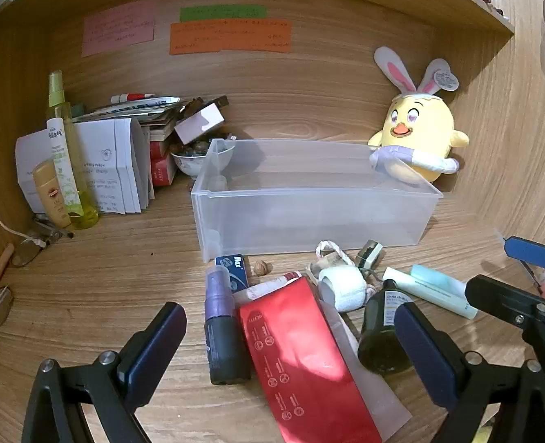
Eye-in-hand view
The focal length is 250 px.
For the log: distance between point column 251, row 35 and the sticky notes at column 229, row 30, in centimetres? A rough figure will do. 4cm
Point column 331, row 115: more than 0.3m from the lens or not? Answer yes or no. Yes
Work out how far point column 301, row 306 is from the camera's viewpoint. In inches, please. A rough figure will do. 6in
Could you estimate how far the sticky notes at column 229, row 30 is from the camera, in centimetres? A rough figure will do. 33cm
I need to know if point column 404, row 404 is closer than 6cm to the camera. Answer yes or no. No
